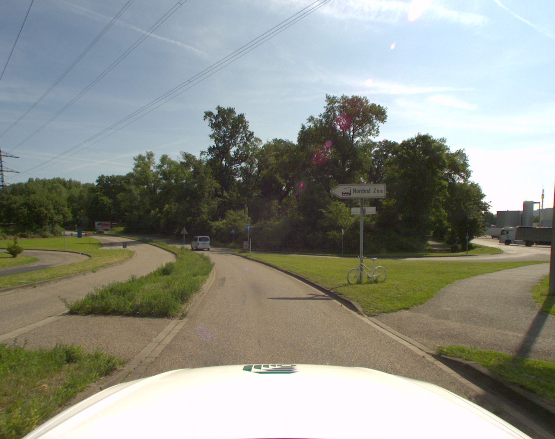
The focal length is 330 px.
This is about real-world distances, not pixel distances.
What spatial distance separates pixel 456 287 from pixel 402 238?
108 ft

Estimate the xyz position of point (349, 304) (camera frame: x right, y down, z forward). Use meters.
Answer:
(1.85, 2.19, 8.44)

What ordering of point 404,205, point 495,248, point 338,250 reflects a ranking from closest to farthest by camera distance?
point 338,250, point 404,205, point 495,248

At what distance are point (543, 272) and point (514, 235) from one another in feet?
205

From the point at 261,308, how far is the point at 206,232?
2275 inches

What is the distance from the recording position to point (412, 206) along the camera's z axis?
1739 inches

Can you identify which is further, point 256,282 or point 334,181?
point 334,181

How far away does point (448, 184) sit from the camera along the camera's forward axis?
51677 millimetres

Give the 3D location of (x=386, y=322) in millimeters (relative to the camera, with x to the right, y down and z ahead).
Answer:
(2283, 2137, 6835)

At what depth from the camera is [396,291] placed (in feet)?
33.1

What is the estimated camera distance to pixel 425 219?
42.7 metres

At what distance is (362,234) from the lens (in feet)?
133

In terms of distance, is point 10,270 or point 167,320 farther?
point 10,270

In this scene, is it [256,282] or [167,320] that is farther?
[256,282]

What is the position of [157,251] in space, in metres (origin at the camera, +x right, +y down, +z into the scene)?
(-16.70, 4.43, 44.52)

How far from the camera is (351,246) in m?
40.8

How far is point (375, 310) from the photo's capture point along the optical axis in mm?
7676

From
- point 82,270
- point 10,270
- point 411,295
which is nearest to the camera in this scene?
point 411,295

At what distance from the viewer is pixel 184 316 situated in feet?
23.0

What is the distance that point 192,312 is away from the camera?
25.0 feet

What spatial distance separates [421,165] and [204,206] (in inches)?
1616

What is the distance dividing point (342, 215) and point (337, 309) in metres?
37.2

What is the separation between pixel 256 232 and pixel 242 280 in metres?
36.7
